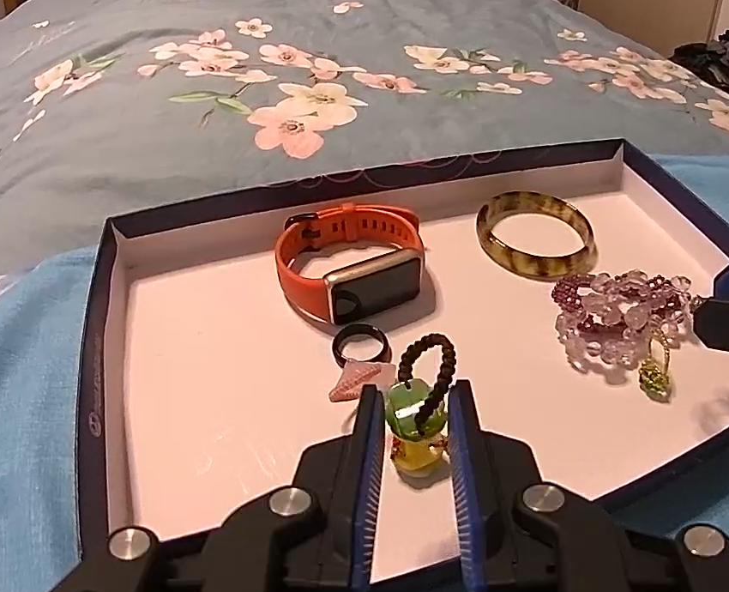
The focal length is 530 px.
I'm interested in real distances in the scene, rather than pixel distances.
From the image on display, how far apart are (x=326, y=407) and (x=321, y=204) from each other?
0.108 meters

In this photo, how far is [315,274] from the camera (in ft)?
0.798

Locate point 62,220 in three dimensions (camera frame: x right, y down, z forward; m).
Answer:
(-0.249, -0.058, 0.378)

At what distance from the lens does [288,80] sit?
0.541 meters

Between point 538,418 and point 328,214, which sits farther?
point 328,214

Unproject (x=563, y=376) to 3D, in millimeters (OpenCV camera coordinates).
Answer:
(79, 33, 200)

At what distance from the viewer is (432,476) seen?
0.562 feet

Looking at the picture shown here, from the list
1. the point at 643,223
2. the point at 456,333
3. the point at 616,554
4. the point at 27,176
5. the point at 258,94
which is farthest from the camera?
the point at 258,94

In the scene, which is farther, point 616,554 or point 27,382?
point 27,382

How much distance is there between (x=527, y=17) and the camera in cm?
94.5

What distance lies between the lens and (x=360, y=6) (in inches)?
38.41

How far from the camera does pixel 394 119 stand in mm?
500

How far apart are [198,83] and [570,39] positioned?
2.361ft

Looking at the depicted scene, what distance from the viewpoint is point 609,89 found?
2.146ft

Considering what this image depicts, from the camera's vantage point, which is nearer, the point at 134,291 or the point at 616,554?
the point at 616,554

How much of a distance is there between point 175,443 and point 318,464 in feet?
0.344

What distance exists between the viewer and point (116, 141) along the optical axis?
43.9 centimetres

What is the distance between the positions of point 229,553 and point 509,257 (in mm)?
202

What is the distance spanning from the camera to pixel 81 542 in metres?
0.120

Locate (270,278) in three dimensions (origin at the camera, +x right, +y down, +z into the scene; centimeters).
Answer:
(-4.4, -0.8, 24.3)

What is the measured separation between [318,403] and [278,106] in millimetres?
378

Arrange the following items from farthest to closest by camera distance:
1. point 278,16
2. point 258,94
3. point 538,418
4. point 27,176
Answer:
point 278,16 → point 258,94 → point 27,176 → point 538,418

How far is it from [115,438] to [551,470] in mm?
155
